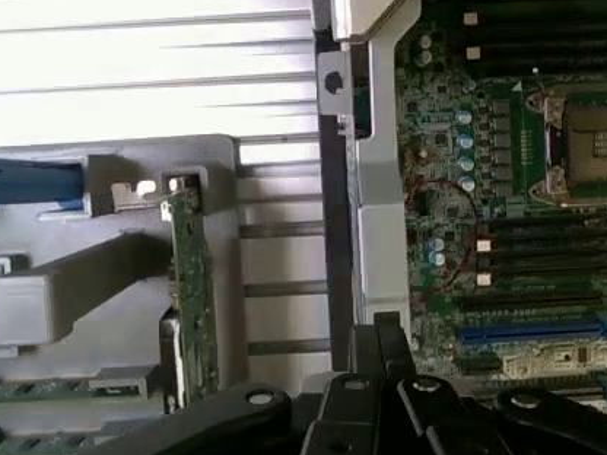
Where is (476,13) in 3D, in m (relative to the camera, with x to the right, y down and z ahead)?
(0.102, -0.126, 0.325)

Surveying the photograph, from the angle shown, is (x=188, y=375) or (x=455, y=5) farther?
(x=455, y=5)

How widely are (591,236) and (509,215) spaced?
0.053m

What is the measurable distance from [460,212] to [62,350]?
0.898ft

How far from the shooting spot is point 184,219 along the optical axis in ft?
1.027

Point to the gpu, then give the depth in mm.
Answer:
(190,269), 321 mm

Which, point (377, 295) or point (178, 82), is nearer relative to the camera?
point (377, 295)

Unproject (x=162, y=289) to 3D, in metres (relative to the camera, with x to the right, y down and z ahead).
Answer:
(-0.091, 0.040, 0.383)

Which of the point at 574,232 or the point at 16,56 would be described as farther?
the point at 16,56

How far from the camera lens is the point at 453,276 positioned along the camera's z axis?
360 millimetres

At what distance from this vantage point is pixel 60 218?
343mm

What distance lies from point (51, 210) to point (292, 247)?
0.155m

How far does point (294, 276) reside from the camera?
387 mm

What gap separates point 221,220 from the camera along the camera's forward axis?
0.379 m

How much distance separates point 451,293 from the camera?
1.187 ft

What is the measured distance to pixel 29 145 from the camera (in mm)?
384

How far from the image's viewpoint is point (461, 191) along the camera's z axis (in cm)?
35.1

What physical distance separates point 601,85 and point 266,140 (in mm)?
215
